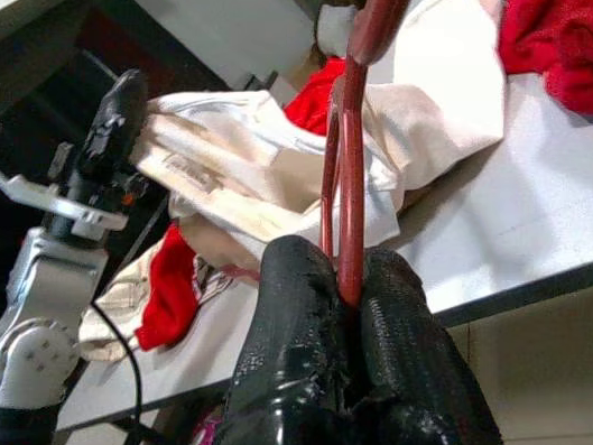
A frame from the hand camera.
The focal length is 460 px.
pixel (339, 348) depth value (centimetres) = 6
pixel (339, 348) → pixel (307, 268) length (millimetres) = 17
